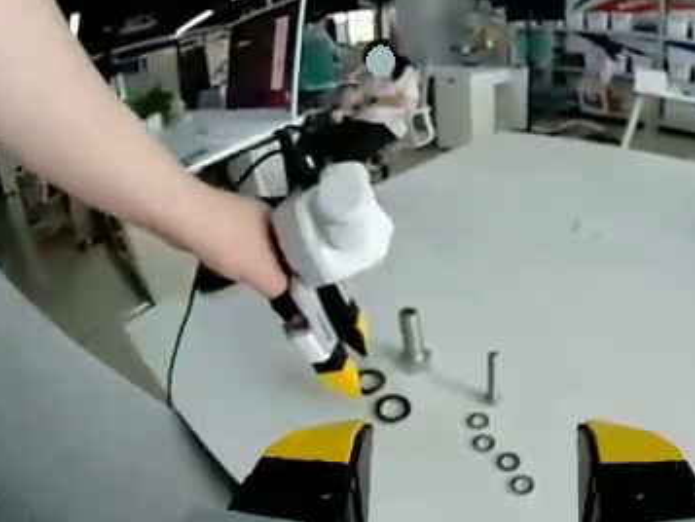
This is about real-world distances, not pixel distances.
As the crow flies, point (205,154) to point (690,150) is 457.3 centimetres.
The camera is separated from point (357,223) by 26.1 centimetres.
Between point (230,110) and point (166,324), the one more in the foreground is point (166,324).
